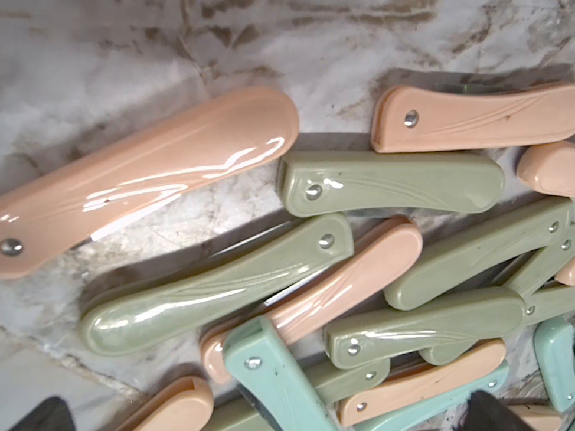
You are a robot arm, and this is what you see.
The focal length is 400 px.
Distance from the fingertips to the knife near [233, 134]: 6.9 cm.
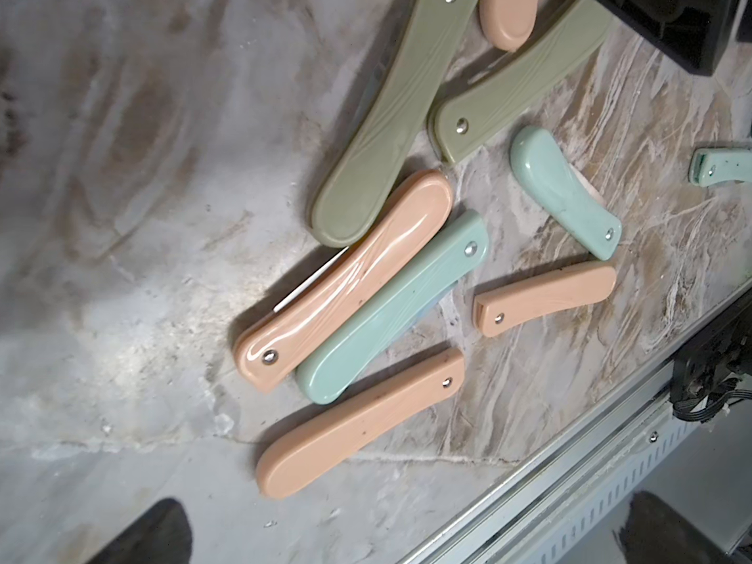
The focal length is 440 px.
Distance from the fingertips to the peach knife near [324, 441]: 8.7 cm.
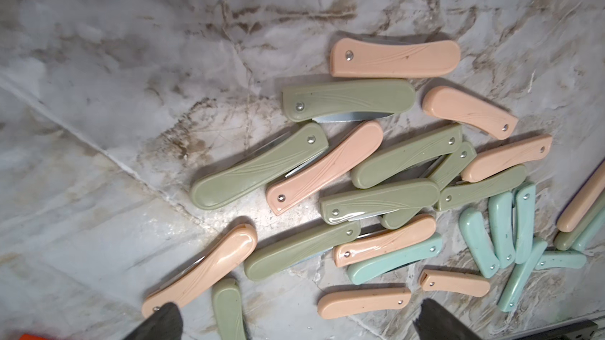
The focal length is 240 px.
Distance from the fingertips to the green knife near [281, 255]: 9.2 cm.
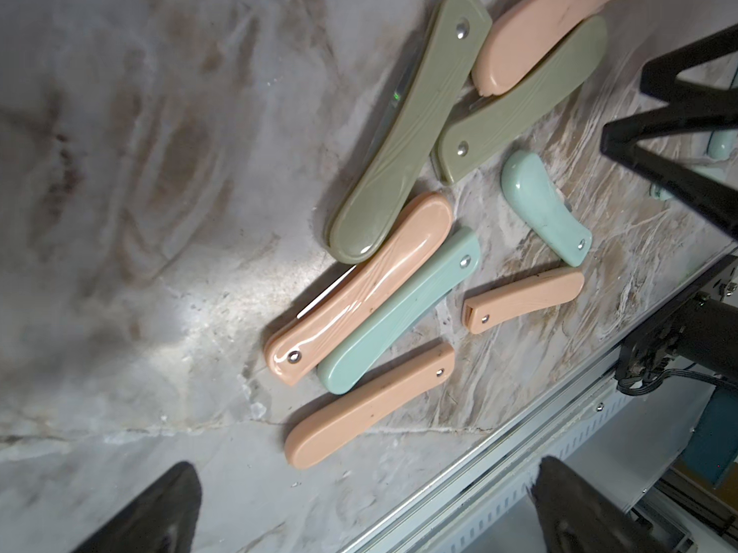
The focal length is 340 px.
Distance from the fingertips to the peach knife near [300, 344]: 5.5 cm.
